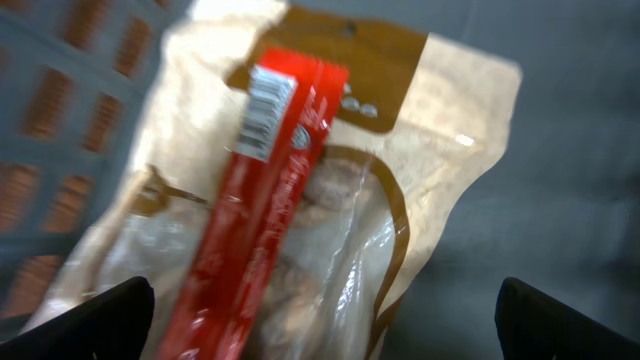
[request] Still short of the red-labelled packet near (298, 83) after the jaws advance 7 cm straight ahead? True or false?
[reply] false
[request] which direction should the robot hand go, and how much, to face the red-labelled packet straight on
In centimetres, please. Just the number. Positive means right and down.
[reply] -0.8, -5.2
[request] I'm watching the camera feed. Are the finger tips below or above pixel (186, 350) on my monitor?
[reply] above
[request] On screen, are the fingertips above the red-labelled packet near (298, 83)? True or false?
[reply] false
